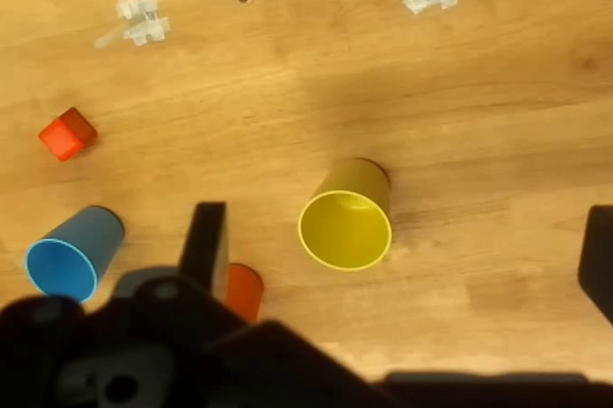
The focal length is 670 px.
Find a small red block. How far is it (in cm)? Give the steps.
Location: (66, 133)
Edge pixels: (51, 152), (86, 119)
Apparent span = √((86 - 51)² + (152 - 119)²) = 48 px
Real span ≈ 4.6 cm
Depth = focal length · real span / apparent span = 670 · 4.6 / 48 = 64.2 cm
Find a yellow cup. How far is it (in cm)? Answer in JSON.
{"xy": [346, 231], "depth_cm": 60.4}
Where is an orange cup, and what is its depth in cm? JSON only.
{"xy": [243, 292], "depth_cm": 65.8}
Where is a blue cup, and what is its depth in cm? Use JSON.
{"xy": [74, 255], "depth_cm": 69.6}
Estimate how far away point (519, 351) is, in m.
0.66
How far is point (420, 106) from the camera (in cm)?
57.2
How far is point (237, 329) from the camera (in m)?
0.10
